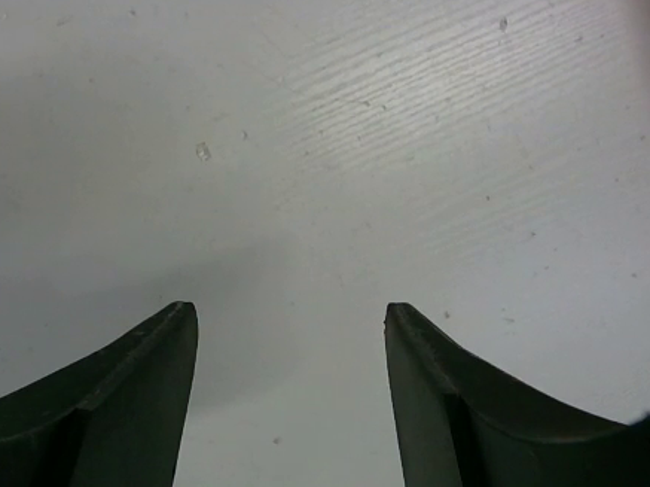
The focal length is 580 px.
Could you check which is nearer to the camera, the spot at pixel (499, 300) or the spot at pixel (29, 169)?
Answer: The spot at pixel (29, 169).
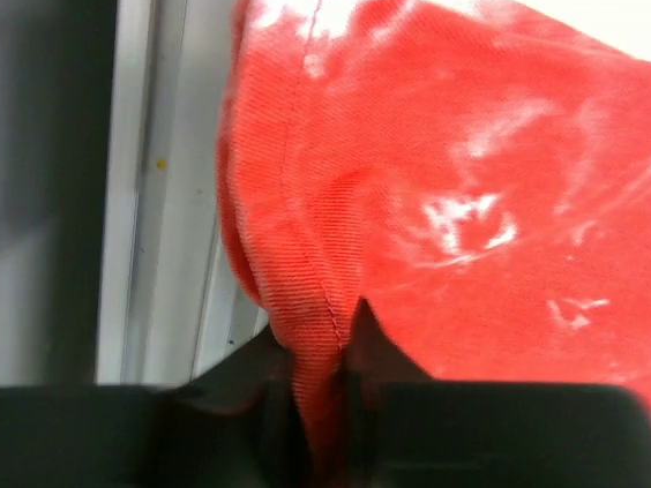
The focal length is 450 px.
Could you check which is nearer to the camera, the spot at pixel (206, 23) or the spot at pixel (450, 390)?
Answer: The spot at pixel (450, 390).
